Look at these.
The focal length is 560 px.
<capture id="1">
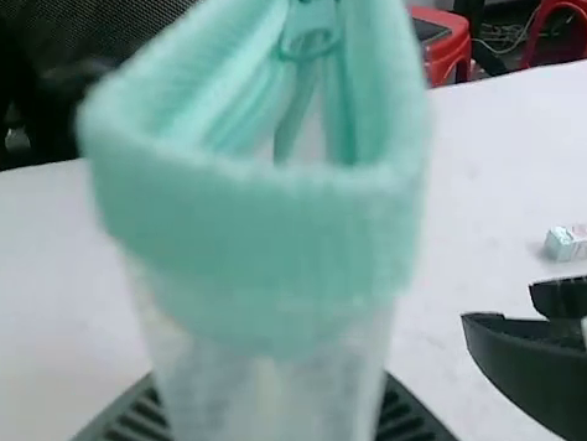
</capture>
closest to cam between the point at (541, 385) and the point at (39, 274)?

The point at (541, 385)

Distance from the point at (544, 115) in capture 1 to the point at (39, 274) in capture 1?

40.5 cm

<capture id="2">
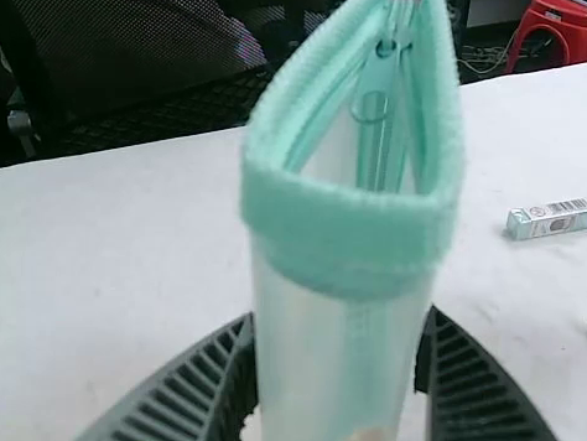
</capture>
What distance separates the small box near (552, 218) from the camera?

37.2 cm

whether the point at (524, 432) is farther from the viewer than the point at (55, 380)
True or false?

False

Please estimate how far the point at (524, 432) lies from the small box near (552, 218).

31.6 cm

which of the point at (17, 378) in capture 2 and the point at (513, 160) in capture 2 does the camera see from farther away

The point at (513, 160) in capture 2

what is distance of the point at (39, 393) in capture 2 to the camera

29.8 cm

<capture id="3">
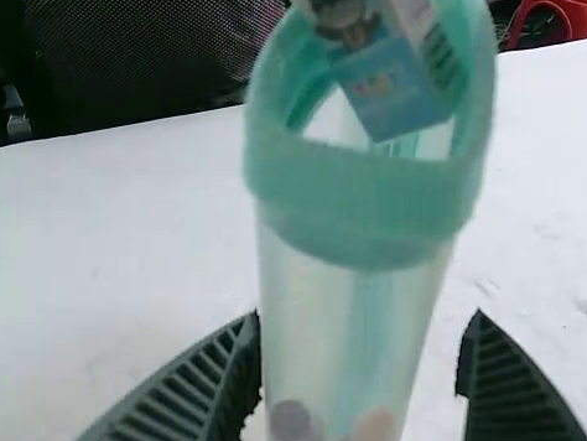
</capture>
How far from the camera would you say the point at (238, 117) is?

49.1 cm

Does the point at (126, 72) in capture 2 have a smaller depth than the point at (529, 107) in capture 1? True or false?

False

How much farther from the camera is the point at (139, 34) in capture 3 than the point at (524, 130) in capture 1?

14.3 cm

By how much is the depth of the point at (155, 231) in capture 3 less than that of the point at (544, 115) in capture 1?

8.7 cm

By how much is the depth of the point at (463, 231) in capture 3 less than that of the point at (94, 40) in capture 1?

18.0 cm

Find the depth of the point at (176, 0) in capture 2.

57.7 cm

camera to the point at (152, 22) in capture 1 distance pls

53.1 cm

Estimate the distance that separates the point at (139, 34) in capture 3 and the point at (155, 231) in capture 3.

30.6 cm

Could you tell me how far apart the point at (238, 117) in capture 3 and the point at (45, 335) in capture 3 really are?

25.1 cm

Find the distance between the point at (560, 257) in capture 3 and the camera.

34.3 cm

